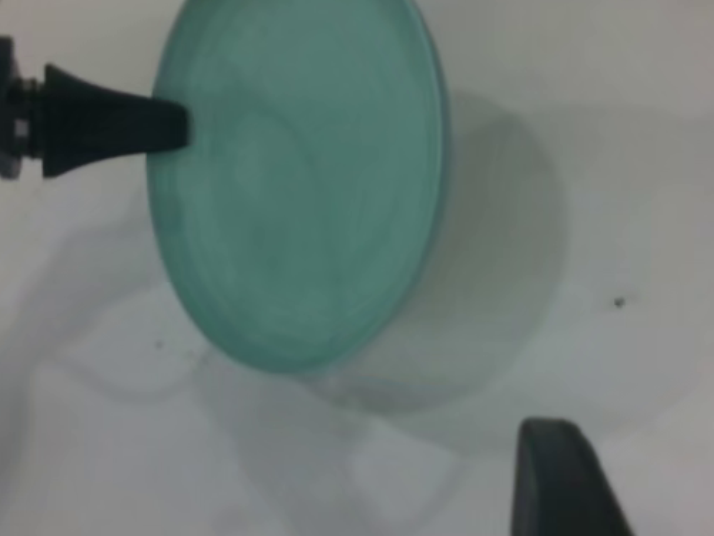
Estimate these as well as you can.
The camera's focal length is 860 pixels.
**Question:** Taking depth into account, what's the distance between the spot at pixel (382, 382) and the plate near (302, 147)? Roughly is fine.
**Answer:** About 14 cm

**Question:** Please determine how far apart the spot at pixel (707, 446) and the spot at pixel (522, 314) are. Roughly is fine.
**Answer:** About 11 cm

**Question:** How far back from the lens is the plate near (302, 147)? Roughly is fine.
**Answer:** About 44 cm

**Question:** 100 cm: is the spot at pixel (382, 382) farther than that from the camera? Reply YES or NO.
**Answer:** NO

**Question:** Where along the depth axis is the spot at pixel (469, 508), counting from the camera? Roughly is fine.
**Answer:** About 42 cm

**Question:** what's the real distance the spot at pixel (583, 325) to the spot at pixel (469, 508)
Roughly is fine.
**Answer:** About 10 cm

